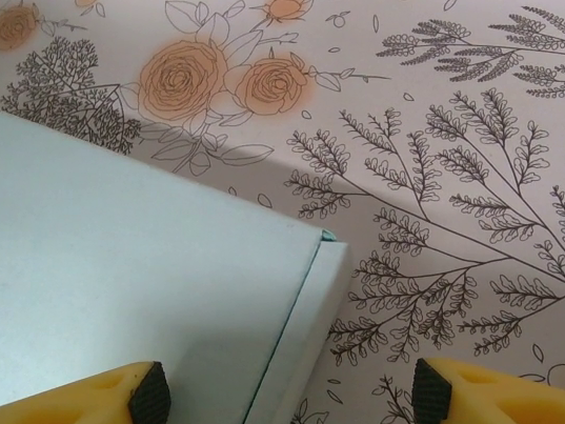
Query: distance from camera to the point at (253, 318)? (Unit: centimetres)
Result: 9.9cm.
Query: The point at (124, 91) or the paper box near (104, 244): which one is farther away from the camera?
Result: The point at (124, 91).
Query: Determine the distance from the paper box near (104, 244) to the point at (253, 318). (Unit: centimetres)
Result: 5.0cm.
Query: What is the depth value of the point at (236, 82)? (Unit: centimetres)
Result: 16.9cm.
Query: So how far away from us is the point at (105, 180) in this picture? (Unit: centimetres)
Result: 12.7cm.
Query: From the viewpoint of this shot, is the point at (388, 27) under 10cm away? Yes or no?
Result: No.
